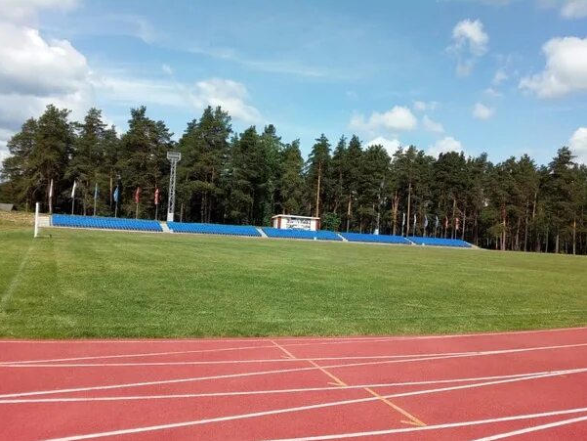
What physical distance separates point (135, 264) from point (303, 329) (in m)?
11.5

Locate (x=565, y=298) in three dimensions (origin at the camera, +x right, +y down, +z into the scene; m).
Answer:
(10.62, 3.06, 19.93)

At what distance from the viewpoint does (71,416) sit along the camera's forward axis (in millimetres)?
5497

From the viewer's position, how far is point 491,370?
28.5ft

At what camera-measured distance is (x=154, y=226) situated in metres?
68.5

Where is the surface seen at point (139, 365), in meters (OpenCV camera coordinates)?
(-2.37, 2.22, 7.81)

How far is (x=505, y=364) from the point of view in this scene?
9.21m

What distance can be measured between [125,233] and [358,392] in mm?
49320

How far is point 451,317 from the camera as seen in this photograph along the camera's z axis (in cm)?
1423

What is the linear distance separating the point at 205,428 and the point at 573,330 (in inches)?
453

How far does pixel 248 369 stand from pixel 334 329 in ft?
14.1

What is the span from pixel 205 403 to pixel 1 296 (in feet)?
28.3

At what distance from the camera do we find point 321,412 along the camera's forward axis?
19.7ft

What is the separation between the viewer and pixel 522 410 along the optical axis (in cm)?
655

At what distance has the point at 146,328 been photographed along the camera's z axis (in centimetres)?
1056

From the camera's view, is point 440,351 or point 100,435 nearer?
point 100,435

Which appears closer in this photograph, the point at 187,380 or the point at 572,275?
the point at 187,380

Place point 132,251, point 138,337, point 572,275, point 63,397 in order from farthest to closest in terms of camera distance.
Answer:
point 572,275, point 132,251, point 138,337, point 63,397

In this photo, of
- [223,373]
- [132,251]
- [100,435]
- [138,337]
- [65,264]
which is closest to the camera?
[100,435]

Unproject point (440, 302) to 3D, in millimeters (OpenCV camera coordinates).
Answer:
(4810, 2679, 16614)

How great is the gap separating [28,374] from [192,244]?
30.9 meters

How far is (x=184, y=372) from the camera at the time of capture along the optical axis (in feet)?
24.7
